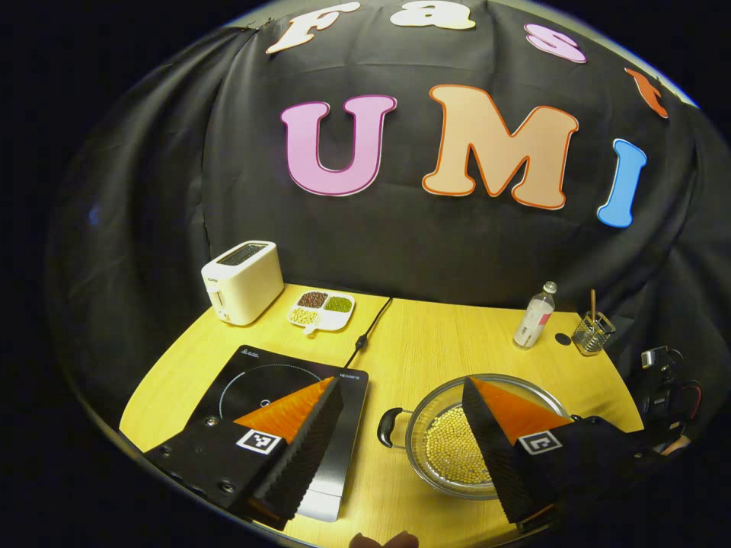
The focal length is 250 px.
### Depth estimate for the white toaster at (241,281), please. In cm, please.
Roughly 49.9 cm

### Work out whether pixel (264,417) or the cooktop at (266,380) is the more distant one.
The cooktop at (266,380)

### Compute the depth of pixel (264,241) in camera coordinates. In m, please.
Roughly 0.666 m

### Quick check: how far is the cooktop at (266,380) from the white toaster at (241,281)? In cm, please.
Roughly 25.8 cm

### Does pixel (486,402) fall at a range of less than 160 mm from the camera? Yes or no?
Yes

